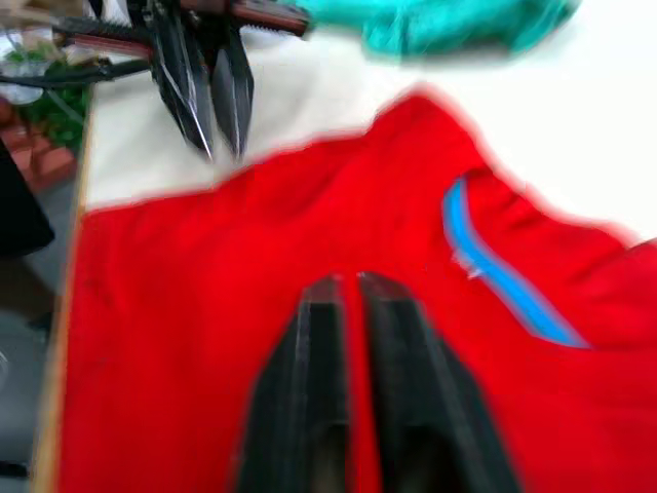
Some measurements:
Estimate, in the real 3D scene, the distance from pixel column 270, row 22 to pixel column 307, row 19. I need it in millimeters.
24 mm
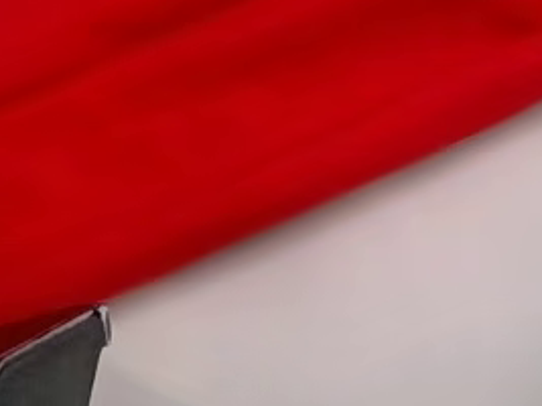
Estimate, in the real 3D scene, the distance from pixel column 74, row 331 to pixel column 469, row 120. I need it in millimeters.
72 mm
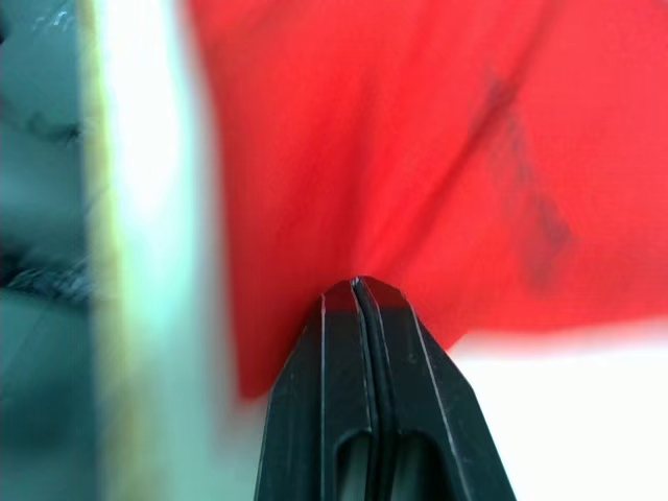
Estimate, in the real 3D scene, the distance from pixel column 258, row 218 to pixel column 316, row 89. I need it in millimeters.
34 mm
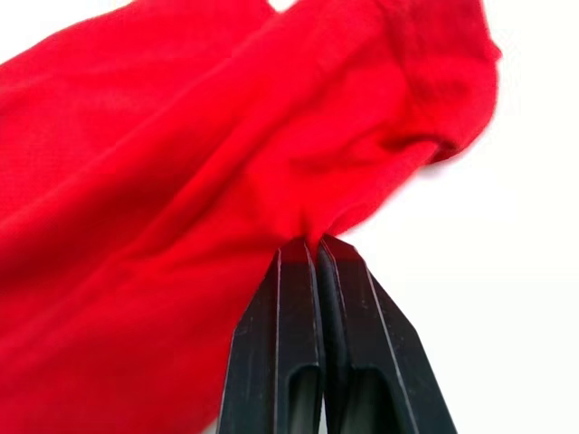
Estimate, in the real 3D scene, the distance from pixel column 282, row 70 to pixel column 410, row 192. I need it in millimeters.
54 mm
